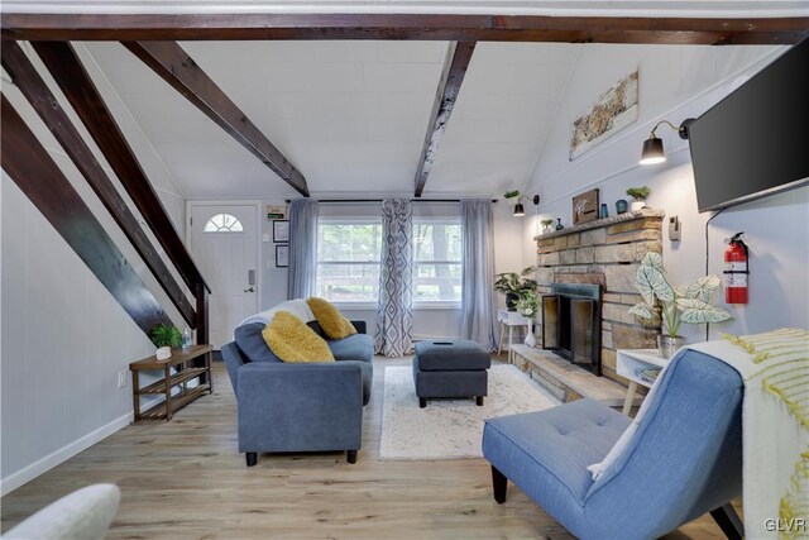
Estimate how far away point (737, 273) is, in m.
1.944
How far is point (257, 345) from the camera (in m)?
2.189
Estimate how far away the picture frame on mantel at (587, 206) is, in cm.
339.8
